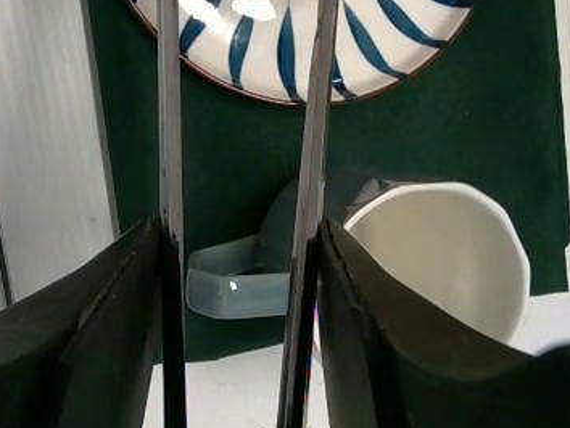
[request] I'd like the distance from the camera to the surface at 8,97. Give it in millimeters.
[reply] 277 millimeters
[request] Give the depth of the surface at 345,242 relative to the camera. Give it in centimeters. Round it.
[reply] 13 centimeters
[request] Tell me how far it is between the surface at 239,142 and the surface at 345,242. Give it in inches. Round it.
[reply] 7 inches
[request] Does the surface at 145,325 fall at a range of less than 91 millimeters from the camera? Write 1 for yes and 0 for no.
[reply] 0
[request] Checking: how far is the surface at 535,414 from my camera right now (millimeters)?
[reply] 38 millimeters
